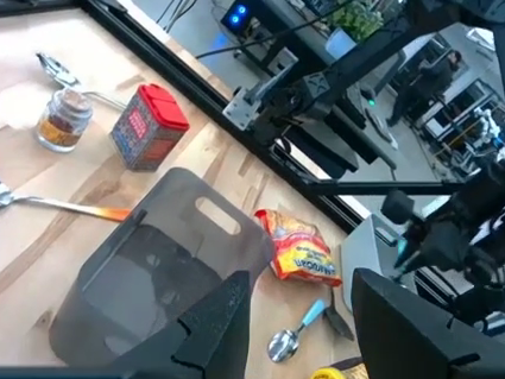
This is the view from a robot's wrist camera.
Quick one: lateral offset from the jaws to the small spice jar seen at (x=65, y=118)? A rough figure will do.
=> With respect to the gripper tips, the lateral displacement of the small spice jar seen at (x=65, y=118) is 21 centimetres to the left.
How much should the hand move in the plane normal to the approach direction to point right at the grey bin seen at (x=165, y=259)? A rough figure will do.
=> The alignment correction needed for the grey bin seen at (x=165, y=259) in the tool frame is 12 centimetres to the left and 13 centimetres down.
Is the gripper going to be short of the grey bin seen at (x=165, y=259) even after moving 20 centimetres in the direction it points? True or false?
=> true
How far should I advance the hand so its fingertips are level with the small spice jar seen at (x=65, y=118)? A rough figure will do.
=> The axial distance from the jaws to the small spice jar seen at (x=65, y=118) is 29 centimetres.
